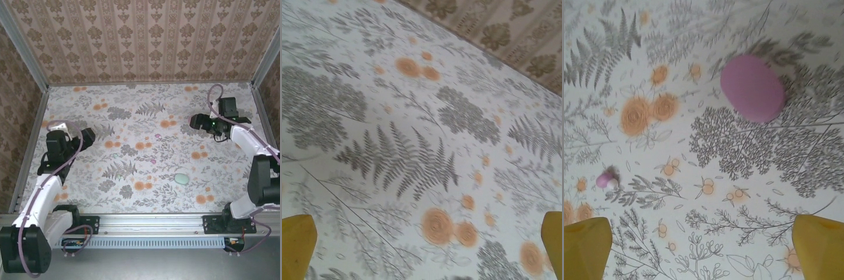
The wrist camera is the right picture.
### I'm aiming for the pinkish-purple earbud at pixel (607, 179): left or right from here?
left

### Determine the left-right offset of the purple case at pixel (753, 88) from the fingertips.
right by 4.3cm

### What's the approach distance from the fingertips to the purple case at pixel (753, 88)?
approx. 11.1cm

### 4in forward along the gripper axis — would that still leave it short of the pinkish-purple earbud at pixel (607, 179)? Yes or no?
yes

